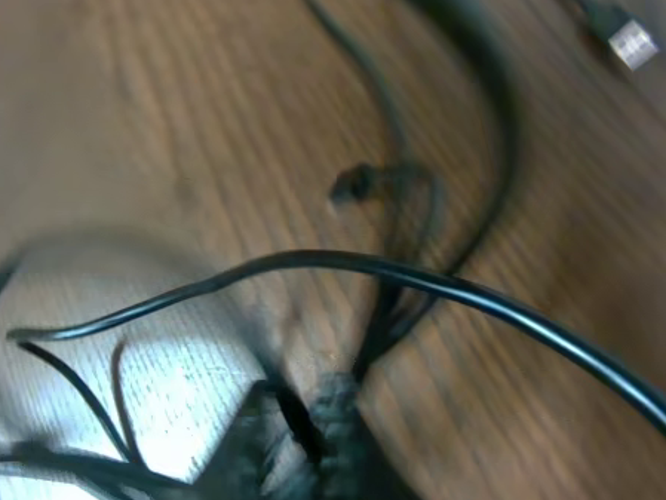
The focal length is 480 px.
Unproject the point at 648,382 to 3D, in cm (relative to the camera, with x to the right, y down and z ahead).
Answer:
(12.0, 5.1, 19.5)

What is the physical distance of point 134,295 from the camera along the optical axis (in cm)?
23.9

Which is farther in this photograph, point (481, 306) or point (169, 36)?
point (169, 36)

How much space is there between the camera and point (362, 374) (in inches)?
8.33

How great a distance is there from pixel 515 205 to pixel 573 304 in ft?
0.156

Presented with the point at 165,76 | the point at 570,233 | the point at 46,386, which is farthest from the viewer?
the point at 165,76

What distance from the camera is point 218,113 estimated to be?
0.257 meters

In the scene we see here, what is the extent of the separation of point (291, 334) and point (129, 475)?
102mm

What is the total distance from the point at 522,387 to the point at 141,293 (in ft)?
0.595

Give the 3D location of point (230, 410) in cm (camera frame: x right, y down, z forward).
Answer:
(-4.7, 7.4, 21.7)

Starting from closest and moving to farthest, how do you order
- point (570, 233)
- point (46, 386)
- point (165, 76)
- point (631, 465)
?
point (631, 465), point (570, 233), point (46, 386), point (165, 76)

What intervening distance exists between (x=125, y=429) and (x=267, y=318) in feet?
0.289

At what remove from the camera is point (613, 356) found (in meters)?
0.199

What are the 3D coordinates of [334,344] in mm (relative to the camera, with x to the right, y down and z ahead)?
(0, 43, 217)

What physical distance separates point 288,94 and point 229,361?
0.140m

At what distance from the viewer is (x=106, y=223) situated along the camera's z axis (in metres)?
0.252

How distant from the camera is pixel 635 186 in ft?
0.702

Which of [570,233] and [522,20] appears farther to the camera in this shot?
[522,20]

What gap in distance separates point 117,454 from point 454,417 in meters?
0.156

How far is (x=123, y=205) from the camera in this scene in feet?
0.831

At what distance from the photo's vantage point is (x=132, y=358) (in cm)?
23.1

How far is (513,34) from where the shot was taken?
240 millimetres
